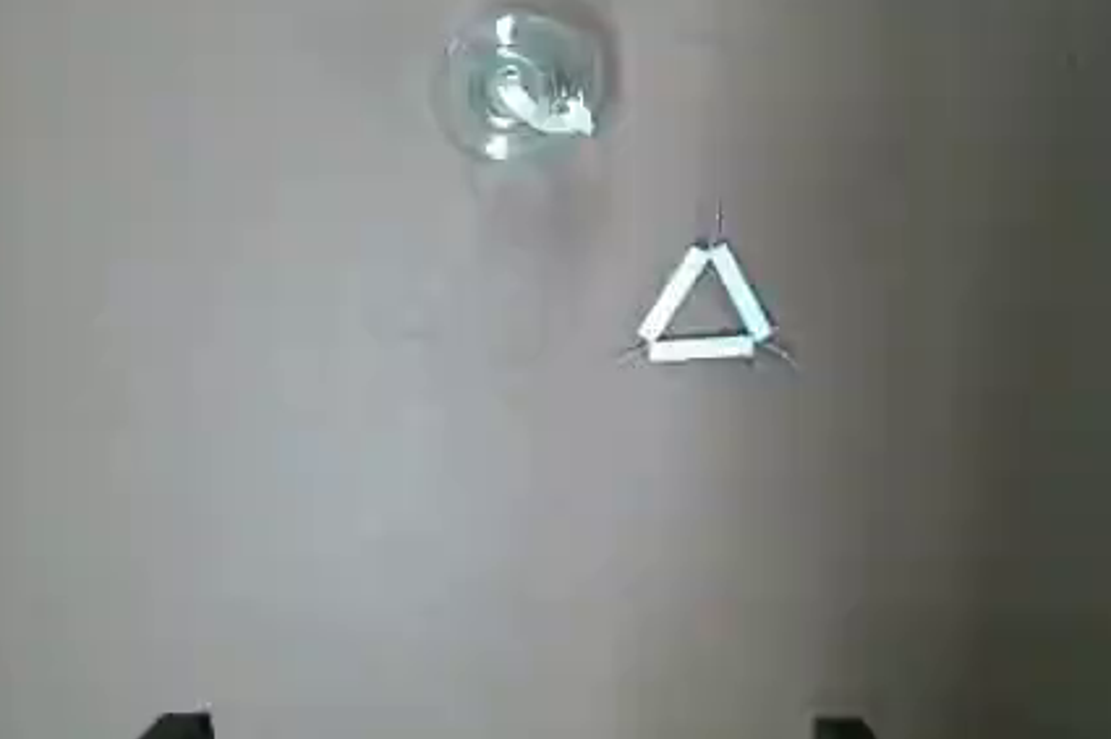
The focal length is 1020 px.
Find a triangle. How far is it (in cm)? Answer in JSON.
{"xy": [717, 257], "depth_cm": 54.1}
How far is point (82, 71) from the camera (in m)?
0.529
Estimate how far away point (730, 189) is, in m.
0.535
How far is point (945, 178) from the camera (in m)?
0.530
